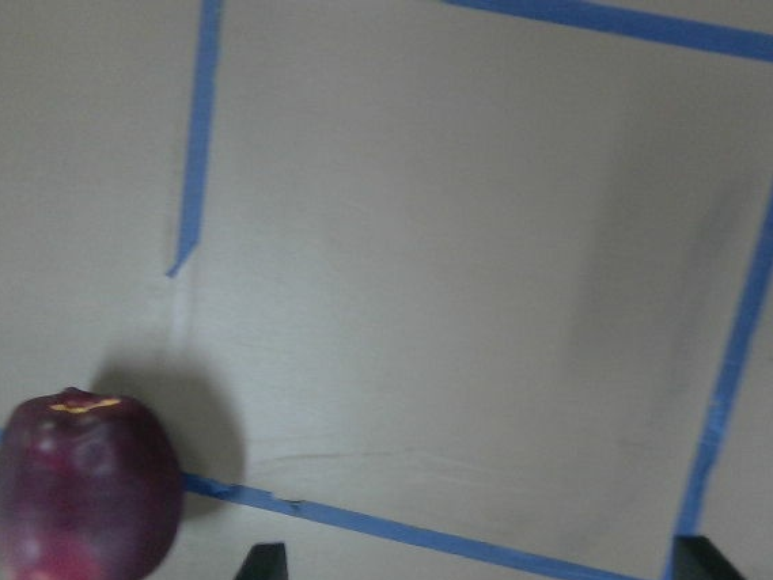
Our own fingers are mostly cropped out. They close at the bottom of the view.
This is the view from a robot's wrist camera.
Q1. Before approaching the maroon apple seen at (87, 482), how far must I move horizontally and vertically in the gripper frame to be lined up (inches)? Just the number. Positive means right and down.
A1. [-6.2, 0.8]

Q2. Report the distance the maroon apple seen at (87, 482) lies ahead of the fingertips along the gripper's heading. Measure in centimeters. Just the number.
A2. 10.6

